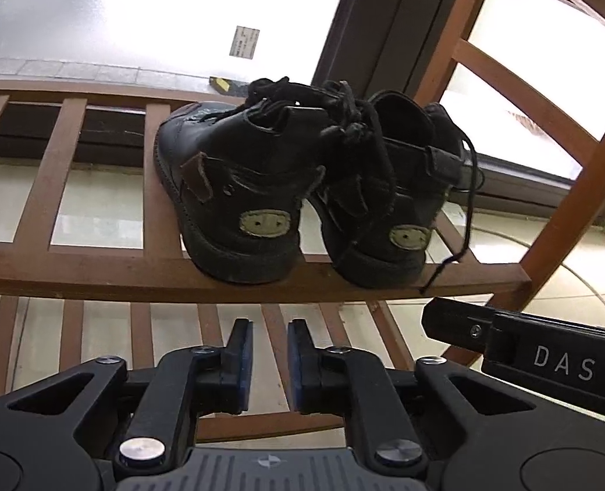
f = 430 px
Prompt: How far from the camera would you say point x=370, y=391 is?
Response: about 3.4 inches

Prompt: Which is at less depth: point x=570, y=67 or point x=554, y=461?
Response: point x=554, y=461

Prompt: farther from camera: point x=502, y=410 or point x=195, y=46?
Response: point x=195, y=46

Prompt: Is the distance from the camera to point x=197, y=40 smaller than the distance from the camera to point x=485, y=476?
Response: no

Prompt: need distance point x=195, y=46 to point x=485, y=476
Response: about 25.2 inches

